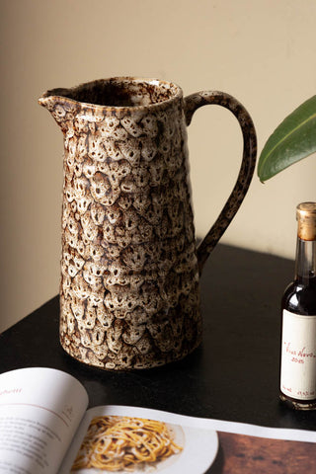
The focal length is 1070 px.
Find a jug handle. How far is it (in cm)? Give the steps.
Position in the image: (243, 170)
Endpoints: (199, 273), (225, 93)
Size in the image = √((225 − 199)² + (273 − 93)²) = 182 px
Actual size ≈ 18.1 cm
Distance = focal length × actual size / size in the image = 1070 × 18.1 / 182 = 106.4 cm
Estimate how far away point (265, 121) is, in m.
1.240
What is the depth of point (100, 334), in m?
1.029
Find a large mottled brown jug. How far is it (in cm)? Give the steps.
Position in the image: (134, 219)
Endpoints: (128, 367), (138, 79)
Size in the image = √((138 − 128)² + (367 − 79)²) = 288 px
Actual size ≈ 27.3 cm
Distance = focal length × actual size / size in the image = 1070 × 27.3 / 288 = 101.4 cm
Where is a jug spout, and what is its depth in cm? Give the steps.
Position in the image: (60, 107)
Endpoints: (47, 91), (71, 122)
Size in the image = √((71 − 47)² + (122 − 91)²) = 39 px
Actual size ≈ 3.7 cm
Distance = focal length × actual size / size in the image = 1070 × 3.7 / 39 = 101.5 cm
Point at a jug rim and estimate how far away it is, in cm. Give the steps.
Position in the image: (114, 82)
Endpoints: (39, 97), (181, 90)
Size in the image = √((181 − 39)² + (97 − 90)²) = 142 px
Actual size ≈ 13.8 cm
Distance = focal length × actual size / size in the image = 1070 × 13.8 / 142 = 104.0 cm
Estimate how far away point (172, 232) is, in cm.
101.6
